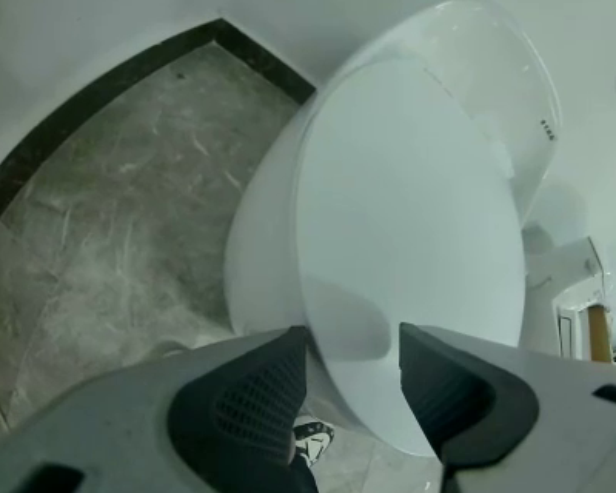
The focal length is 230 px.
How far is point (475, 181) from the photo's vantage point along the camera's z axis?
20.4 cm

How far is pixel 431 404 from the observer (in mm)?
76

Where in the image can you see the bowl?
(253, 261)

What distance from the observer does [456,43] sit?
23.2 centimetres

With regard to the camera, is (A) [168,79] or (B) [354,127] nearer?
(B) [354,127]

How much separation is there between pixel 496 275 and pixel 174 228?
0.556m

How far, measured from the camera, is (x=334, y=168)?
0.132 meters

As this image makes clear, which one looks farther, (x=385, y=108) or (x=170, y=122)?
(x=170, y=122)

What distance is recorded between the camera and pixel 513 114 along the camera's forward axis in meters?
0.276

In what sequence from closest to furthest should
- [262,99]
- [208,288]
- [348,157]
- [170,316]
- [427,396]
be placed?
[427,396] < [348,157] < [170,316] < [208,288] < [262,99]

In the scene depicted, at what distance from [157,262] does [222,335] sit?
19.3 centimetres

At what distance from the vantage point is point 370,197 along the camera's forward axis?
13.9cm

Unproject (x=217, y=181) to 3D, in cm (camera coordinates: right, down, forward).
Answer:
(-22.3, -15.4, 55.0)

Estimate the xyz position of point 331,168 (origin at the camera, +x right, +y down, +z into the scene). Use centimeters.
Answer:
(1.3, -4.6, 13.1)

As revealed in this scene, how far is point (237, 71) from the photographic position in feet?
2.143

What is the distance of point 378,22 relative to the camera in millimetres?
431

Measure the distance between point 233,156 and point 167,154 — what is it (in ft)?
0.540

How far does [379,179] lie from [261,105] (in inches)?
27.28
